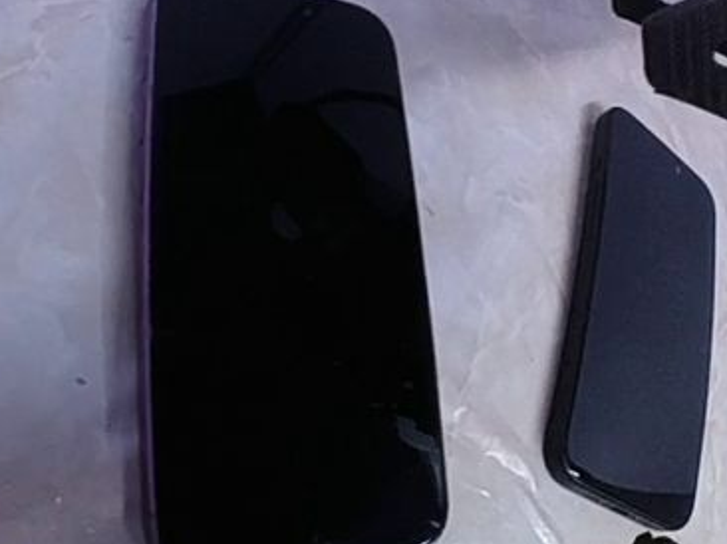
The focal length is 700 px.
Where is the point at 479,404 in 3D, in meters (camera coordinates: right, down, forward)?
(0.031, 0.035, 0.185)

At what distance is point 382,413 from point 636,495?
9.7cm

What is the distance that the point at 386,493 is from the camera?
0.500 feet

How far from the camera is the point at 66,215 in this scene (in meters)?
0.139

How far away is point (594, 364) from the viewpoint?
0.671 ft

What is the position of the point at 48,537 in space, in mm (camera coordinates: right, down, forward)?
(-59, 51, 118)

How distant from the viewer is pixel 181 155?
149 millimetres

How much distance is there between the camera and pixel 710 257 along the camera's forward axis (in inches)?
10.23

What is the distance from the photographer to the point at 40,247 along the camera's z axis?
5.29 inches

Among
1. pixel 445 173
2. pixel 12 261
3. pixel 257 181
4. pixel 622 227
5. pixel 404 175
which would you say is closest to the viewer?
pixel 12 261

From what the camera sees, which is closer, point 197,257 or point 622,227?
point 197,257

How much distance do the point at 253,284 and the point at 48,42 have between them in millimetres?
76

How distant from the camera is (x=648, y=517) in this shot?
0.654 ft

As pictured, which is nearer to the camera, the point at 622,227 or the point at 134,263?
the point at 134,263

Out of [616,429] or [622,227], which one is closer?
[616,429]

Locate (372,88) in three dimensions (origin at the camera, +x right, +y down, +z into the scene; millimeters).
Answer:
(3, -49, 185)

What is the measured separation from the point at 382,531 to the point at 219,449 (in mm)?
42

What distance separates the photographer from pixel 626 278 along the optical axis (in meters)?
0.225

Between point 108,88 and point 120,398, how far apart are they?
7.2 centimetres

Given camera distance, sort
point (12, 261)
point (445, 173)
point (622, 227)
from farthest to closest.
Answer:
point (622, 227), point (445, 173), point (12, 261)

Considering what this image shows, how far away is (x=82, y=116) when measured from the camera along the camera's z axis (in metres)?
0.148

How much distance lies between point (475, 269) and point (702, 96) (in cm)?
8.6

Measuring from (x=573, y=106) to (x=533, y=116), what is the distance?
27 mm
